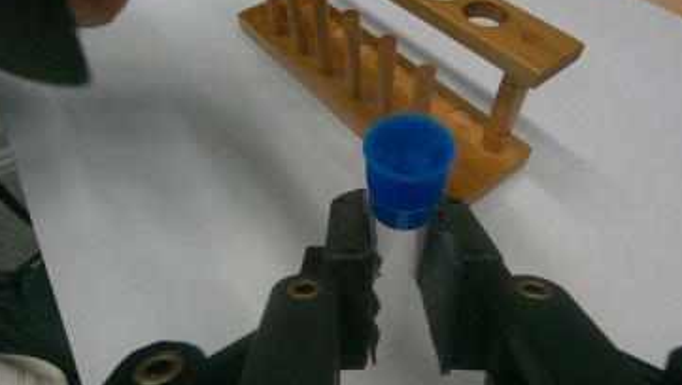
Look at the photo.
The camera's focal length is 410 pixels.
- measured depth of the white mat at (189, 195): 24.9 cm
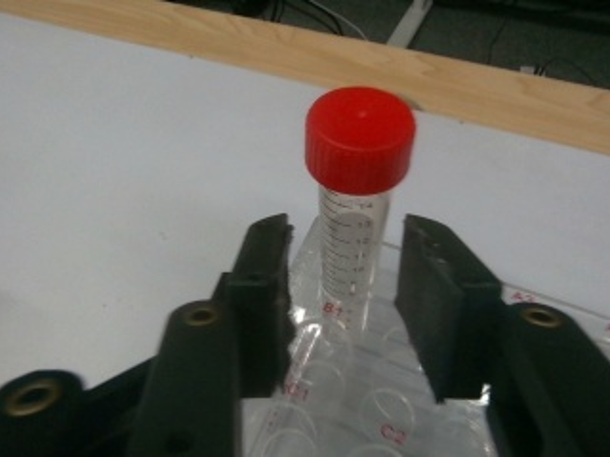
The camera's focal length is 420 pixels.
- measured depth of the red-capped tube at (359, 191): 7.9 cm
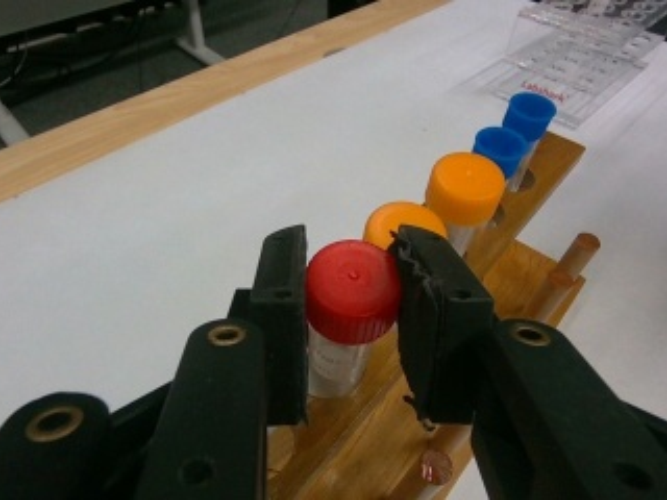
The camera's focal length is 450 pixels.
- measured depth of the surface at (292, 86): 40.9 cm
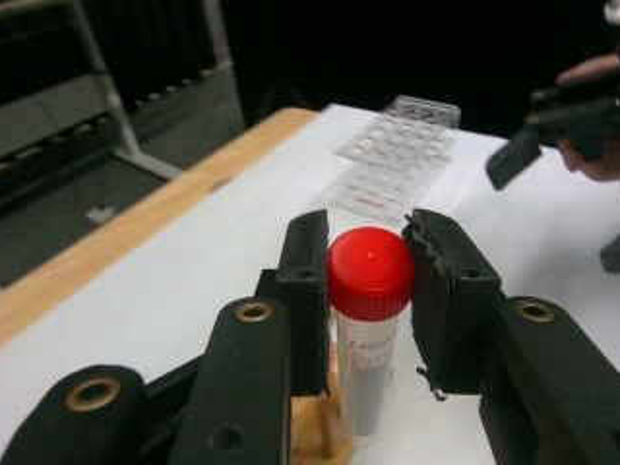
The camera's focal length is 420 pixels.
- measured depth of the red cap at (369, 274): 9.1 cm
